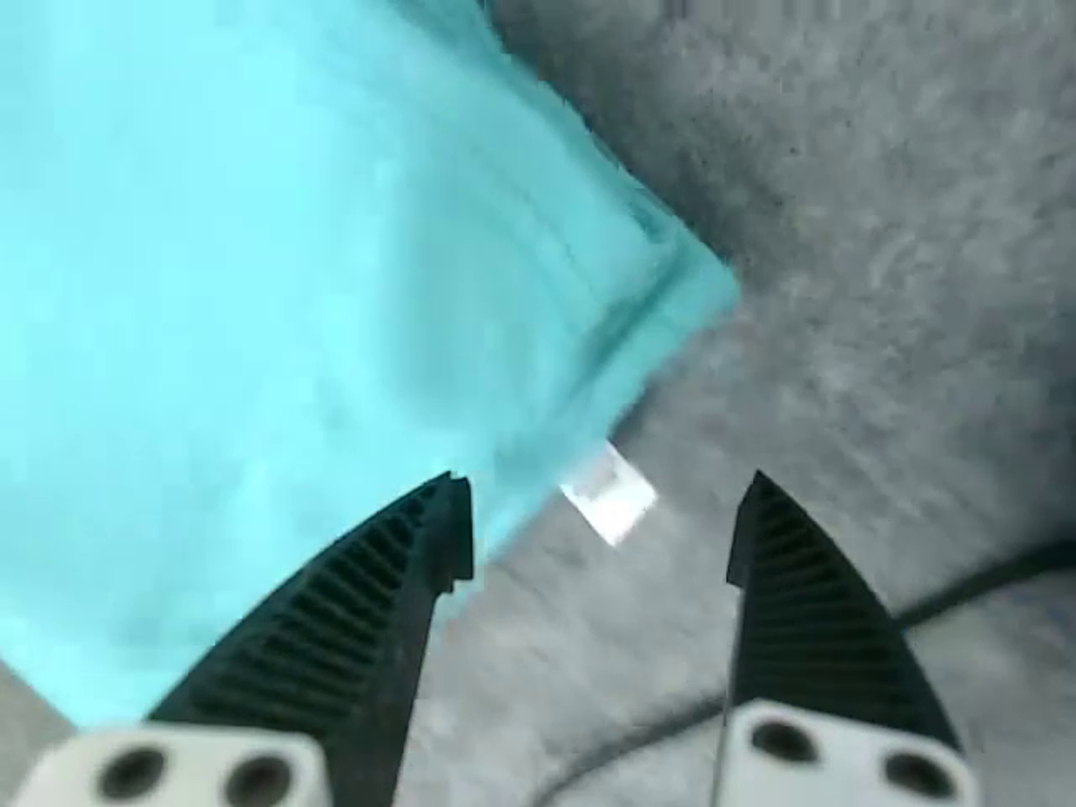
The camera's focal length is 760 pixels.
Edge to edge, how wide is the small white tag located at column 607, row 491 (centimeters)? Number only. 1.5
